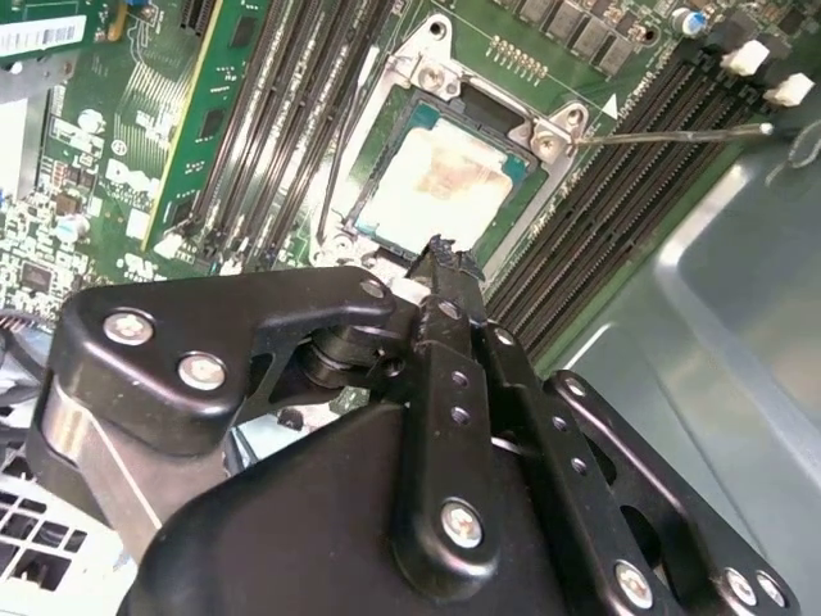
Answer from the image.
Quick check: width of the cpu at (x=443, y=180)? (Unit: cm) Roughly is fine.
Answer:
roughly 4 cm
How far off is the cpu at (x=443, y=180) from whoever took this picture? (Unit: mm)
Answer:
roughly 182 mm
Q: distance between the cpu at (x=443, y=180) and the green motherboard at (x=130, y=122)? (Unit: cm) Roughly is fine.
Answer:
roughly 11 cm
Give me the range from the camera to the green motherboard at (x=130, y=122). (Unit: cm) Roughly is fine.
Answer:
roughly 18 cm
